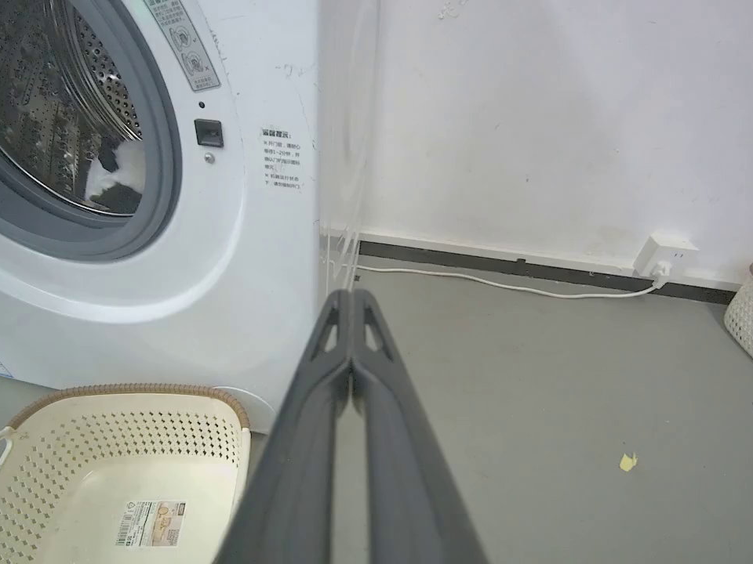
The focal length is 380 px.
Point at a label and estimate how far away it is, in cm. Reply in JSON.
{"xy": [174, 22], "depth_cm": 27.5}
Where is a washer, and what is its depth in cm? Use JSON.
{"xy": [104, 153], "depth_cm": 53.8}
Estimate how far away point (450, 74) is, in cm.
71.7
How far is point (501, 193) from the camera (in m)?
0.84
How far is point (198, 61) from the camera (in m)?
0.29
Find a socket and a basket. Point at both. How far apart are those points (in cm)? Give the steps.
Socket: pixel (669, 249), depth ≈ 81.9 cm
Basket: pixel (111, 488), depth ≈ 53.8 cm
Difference in the image plane ≈ 111.2 cm
Depth difference = 81.9 - 53.8 = 28.1 cm
Total distance = √(difference in the image plane² + depth difference²) = √(111.2² + 28.1²) = 114.7 cm
